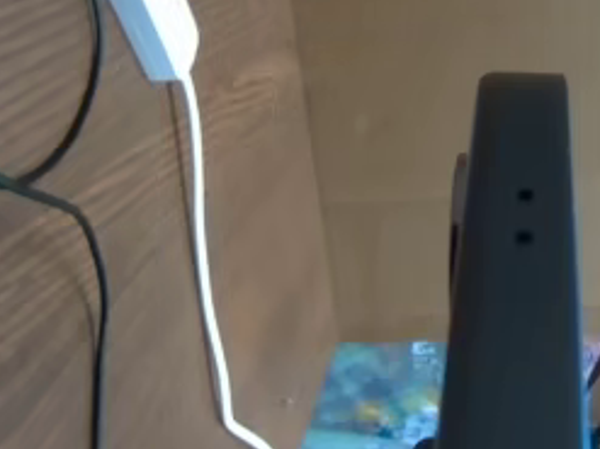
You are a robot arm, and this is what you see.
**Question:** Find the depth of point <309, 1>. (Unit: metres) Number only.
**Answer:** 0.969

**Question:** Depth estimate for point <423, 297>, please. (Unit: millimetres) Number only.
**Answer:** 1085

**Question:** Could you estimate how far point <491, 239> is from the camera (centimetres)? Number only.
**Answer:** 8.7

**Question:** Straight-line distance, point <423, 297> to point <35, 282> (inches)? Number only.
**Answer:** 27.6

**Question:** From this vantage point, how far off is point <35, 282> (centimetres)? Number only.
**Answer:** 45.9

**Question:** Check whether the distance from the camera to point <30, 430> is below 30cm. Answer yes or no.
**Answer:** No.

